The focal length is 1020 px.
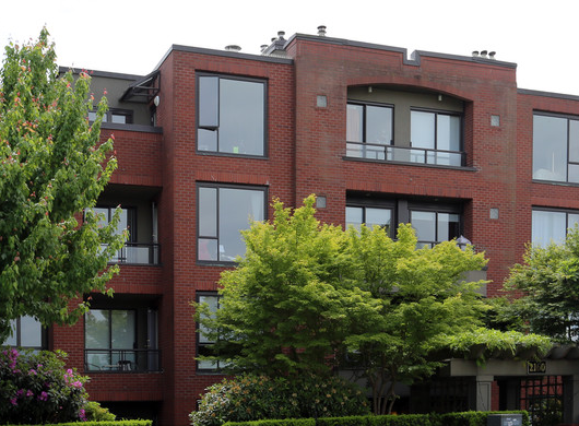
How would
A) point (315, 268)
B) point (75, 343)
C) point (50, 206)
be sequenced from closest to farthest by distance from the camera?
point (50, 206), point (315, 268), point (75, 343)

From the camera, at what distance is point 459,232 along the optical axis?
1243 inches

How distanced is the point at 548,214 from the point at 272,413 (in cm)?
1567

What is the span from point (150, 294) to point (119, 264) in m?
1.21

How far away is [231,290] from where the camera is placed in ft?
76.2

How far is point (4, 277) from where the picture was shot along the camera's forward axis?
609 inches

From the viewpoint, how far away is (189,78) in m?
28.5

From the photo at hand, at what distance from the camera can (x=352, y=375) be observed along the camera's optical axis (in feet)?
90.5

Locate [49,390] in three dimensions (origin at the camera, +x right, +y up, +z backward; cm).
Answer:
(-450, -333, -1900)

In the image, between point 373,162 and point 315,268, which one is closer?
point 315,268

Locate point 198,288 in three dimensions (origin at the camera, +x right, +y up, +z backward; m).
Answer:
(-2.54, -2.11, -28.24)

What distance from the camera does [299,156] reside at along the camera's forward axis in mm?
29262

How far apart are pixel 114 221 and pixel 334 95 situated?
11991mm

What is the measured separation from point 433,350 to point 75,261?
914 cm

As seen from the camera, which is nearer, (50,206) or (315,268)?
(50,206)

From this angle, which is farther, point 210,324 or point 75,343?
point 75,343

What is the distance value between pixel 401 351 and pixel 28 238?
9.61 metres

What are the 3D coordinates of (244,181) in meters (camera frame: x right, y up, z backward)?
(-1.29, 0.88, -28.94)

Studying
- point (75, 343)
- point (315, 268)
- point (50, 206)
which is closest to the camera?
point (50, 206)

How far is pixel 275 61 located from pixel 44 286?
1406 centimetres

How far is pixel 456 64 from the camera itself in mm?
31572

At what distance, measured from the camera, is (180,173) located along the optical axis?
92.7ft

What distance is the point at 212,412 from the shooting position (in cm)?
2152
